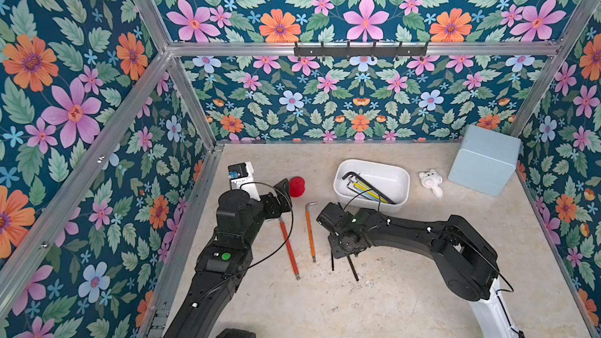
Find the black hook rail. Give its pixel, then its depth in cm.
(321, 50), 93.9 cm
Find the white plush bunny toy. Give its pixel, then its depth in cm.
(431, 180), 106.3 cm
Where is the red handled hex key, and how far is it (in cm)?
(288, 242), 95.4 cm
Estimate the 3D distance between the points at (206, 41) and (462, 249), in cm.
90.4
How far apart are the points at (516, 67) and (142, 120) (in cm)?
115.8
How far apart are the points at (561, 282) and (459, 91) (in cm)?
67.1
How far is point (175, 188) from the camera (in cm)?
104.5
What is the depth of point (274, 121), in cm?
119.3
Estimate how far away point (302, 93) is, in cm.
109.8
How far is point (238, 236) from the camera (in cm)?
57.2
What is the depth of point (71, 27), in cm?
64.6
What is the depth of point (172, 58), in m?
0.954
